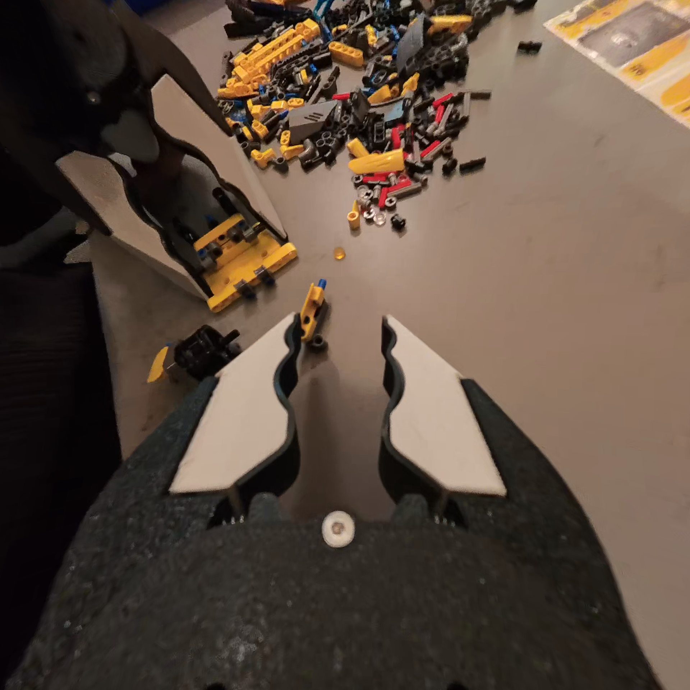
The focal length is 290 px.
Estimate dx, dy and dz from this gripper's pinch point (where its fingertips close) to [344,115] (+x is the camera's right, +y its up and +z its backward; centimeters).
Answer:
(0.0, 17.3, -8.3)

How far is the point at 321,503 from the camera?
0.487 feet

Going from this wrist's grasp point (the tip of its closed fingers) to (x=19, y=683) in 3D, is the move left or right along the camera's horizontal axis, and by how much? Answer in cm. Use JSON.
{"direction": "left", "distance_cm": 4.4}

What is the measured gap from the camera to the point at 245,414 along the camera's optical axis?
80 mm

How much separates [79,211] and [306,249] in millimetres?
129

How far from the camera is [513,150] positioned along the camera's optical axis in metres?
0.193

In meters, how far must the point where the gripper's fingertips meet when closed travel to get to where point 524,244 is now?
0.116

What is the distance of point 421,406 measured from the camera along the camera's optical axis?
83mm

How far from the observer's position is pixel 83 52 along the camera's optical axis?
0.474 ft

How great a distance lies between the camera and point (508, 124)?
201mm

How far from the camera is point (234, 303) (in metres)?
0.200

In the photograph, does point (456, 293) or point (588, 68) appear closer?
point (456, 293)

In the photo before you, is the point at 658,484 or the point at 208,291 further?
the point at 208,291

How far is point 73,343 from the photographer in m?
0.193

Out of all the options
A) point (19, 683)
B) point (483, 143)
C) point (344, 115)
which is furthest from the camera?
point (344, 115)

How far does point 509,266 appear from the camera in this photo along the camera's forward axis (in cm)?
16.8

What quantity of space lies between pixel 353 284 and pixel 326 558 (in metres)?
0.156

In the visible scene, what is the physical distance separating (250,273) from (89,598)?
0.577 ft

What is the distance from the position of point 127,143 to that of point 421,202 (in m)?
0.189

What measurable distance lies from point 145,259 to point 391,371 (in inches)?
6.78

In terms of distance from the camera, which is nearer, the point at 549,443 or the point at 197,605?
the point at 197,605

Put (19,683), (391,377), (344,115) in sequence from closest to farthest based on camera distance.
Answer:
(19,683) → (391,377) → (344,115)

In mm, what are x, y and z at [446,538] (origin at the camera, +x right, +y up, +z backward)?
(18, -34, -51)

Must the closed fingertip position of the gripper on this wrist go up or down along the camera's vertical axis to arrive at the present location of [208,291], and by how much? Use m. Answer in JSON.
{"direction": "up", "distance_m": 0.022}

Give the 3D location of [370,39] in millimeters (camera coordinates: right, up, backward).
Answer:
(22, 263, -250)

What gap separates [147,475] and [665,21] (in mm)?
386

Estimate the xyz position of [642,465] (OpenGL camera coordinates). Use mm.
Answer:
(129, -52, -126)
